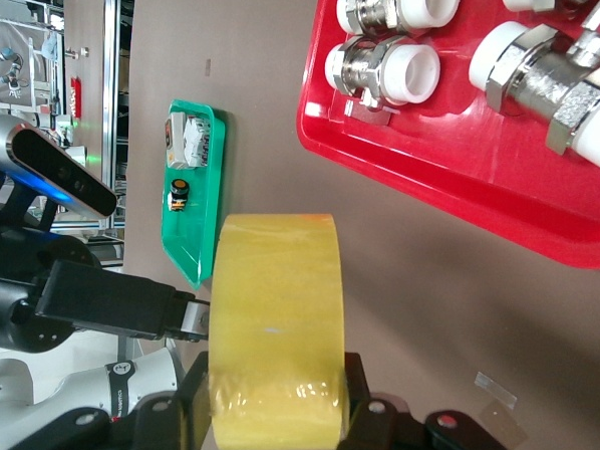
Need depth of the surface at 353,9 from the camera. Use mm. 323 millimeters
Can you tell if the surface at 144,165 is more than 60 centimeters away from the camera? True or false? true
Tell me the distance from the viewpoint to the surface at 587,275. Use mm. 226 millimeters
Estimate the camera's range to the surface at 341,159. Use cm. 37 centimeters
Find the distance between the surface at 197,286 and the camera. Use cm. 72 centimeters
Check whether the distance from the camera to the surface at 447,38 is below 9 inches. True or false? false
